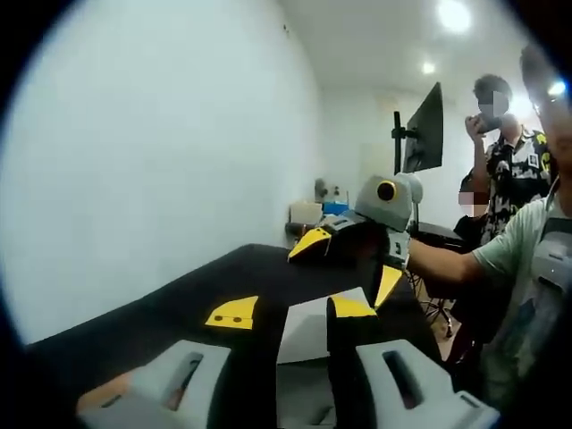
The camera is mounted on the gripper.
Tell me how far into the scene the point at 148,277 sits, measured from the camera.
384 mm

Distance of the point at 183,71 relative to the point at 163,162?
293 mm

From where this photo was taken, how far away is the point at 388,215?
216 mm

What depth does the camera see the point at 163,162 at?
414 mm

Who's closer to the camera, the point at 227,60 or the point at 176,124?
the point at 176,124

From where this photo was taken, how far away is the point at 152,282?
394 mm

